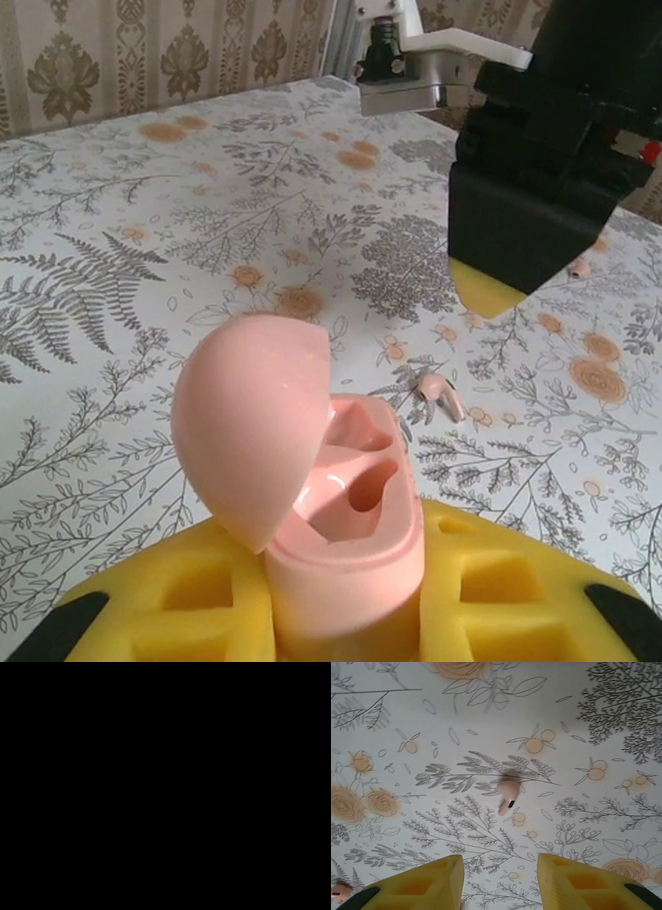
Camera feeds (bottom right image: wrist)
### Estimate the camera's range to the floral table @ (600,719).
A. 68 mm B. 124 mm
B. 124 mm

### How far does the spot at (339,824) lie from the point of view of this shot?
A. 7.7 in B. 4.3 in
A. 7.7 in

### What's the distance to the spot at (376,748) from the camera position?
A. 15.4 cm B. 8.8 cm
A. 15.4 cm

